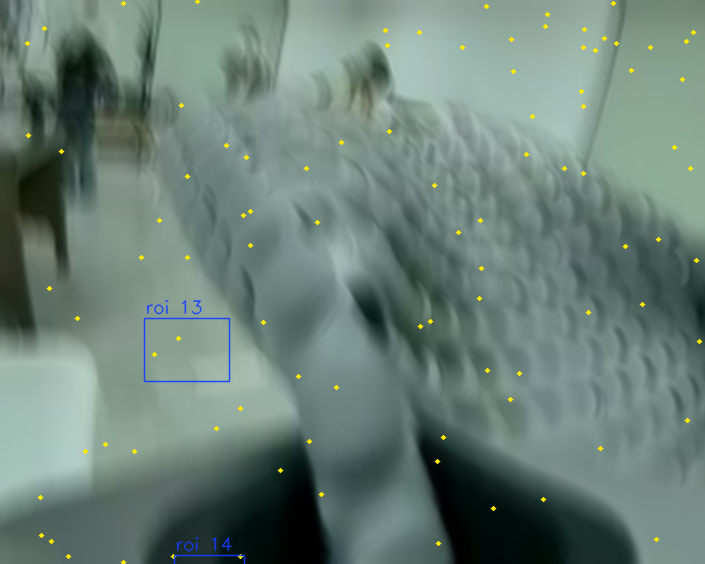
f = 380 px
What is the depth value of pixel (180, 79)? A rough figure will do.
3.9 m

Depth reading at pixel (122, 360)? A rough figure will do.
1.3 m

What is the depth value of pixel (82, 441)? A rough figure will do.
0.4 m

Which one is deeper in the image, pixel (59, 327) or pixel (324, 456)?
Pixel (59, 327)

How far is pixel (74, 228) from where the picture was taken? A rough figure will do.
2.1 m

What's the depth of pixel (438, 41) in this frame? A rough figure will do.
3.3 m

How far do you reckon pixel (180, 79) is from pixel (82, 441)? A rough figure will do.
4.6 m

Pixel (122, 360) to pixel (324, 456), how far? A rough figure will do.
1.5 m

